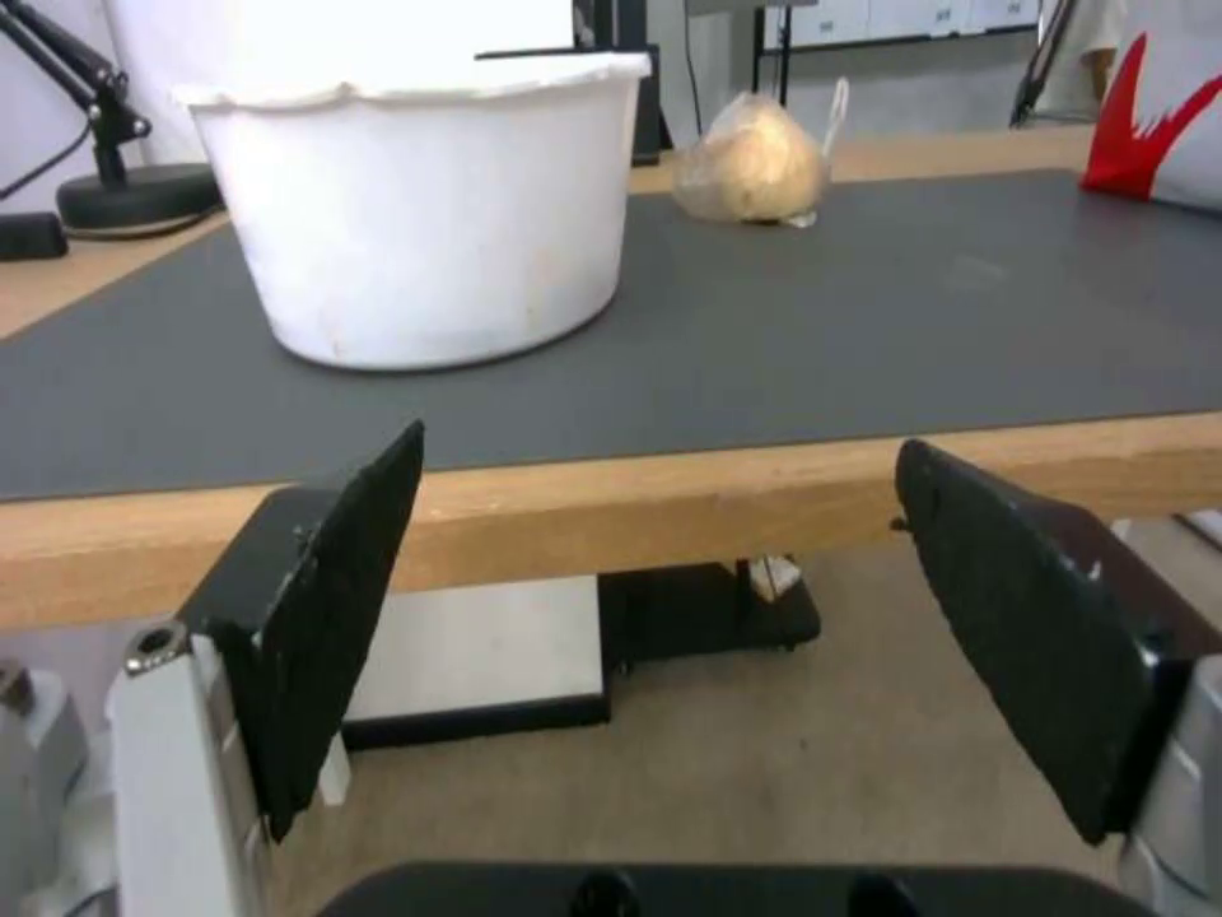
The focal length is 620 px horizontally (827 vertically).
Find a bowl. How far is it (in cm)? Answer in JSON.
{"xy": [421, 218], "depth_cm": 25.1}
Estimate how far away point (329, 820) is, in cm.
108.5
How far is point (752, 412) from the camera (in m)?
0.251
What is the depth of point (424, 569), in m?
0.221
